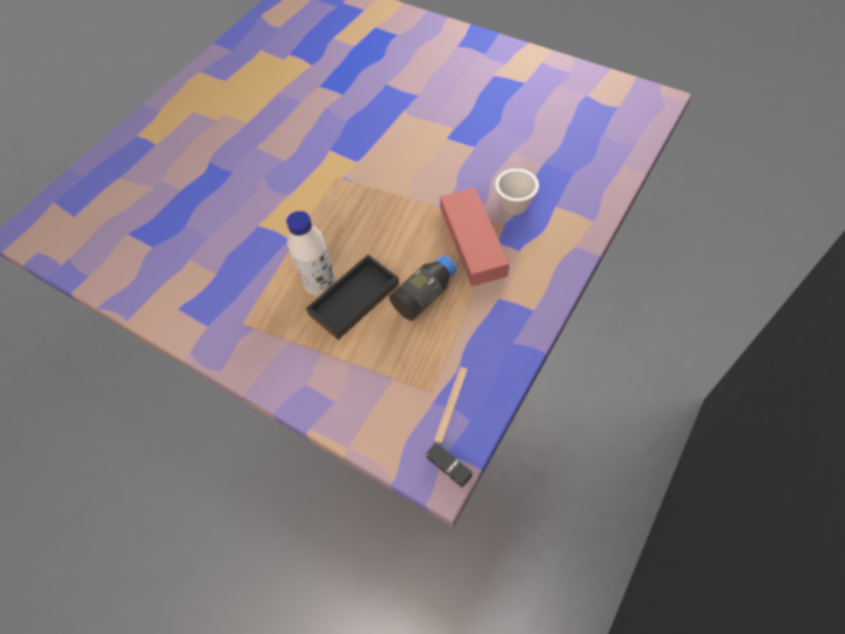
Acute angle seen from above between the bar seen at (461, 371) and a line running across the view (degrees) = 71°
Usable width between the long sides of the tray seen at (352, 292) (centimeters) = 5 centimetres
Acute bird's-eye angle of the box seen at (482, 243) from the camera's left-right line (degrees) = 74°
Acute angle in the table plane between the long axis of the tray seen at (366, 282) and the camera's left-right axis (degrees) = 47°
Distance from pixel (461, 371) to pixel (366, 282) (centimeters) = 19 centimetres
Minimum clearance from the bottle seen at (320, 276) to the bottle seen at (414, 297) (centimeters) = 9 centimetres
